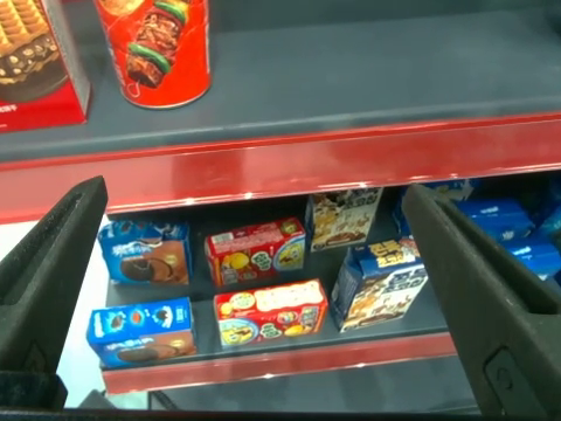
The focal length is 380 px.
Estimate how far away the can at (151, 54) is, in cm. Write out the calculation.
Actual span ≈ 6.4 cm
Endpoints: (111, 54), (208, 54)
Span in the image = 208 - 111 = 97 px
Depth = focal length * actual span / span in the image = 380 * 6.4 / 97 = 25.1 cm
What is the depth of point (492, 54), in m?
0.30
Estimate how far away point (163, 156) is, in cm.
24.7
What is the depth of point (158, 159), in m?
0.25
